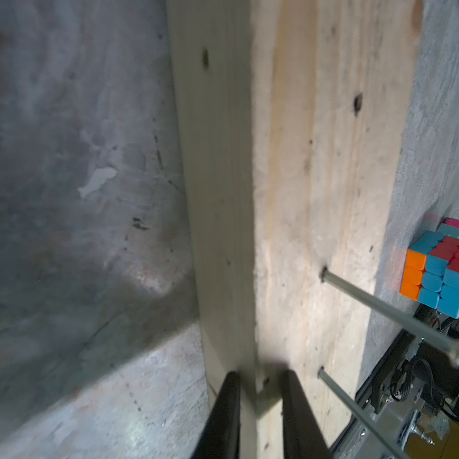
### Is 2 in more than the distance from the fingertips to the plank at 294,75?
No.

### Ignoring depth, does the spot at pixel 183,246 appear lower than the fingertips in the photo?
No.

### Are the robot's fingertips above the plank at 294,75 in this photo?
No.

